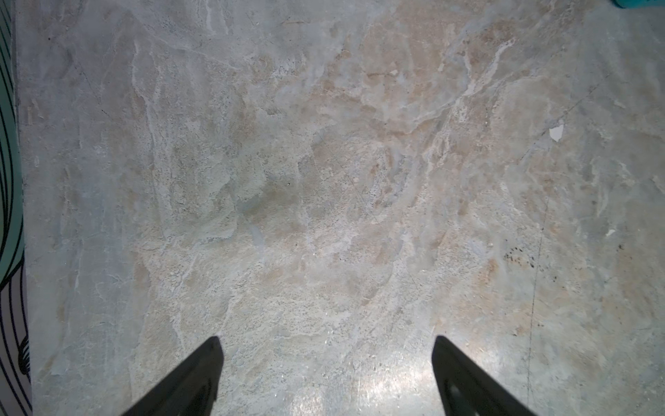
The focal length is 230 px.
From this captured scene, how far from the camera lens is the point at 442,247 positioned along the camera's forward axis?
0.236 metres

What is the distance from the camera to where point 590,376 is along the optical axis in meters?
0.227

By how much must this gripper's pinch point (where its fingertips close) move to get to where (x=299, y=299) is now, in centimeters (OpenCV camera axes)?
(-2.7, 2.7, 12.9)

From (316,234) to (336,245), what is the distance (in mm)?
22

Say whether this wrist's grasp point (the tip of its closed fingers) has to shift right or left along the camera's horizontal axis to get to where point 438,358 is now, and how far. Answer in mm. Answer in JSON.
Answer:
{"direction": "right", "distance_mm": 43}

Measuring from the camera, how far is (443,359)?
0.087m

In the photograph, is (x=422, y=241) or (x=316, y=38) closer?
(x=422, y=241)

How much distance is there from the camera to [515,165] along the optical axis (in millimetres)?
251

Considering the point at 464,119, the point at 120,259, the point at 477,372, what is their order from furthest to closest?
the point at 464,119 > the point at 120,259 > the point at 477,372

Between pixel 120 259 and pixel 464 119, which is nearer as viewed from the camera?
pixel 120 259

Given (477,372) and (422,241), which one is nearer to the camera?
(477,372)

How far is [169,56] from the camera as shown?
247mm

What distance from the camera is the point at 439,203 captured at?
0.242 metres

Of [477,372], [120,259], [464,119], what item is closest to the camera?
[477,372]

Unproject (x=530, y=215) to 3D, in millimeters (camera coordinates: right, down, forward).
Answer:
(212, 2, 245)

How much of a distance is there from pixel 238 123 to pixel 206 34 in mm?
101

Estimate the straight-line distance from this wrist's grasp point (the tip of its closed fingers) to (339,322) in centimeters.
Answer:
13.7

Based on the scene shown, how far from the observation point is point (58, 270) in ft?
0.706

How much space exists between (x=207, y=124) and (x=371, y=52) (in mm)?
193

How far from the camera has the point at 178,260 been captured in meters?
0.222

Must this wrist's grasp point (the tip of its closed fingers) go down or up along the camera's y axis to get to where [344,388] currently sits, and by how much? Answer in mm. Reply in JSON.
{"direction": "down", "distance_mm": 100}

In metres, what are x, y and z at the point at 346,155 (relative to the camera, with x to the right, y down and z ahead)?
(0.019, -0.056, 0.244)

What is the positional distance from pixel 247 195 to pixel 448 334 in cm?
23.4

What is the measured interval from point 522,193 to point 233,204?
30.1 cm

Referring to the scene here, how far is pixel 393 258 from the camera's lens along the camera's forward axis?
0.763 feet

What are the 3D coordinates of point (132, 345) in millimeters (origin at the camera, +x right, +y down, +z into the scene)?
(-177, 112, 211)

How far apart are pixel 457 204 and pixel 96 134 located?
0.372 meters
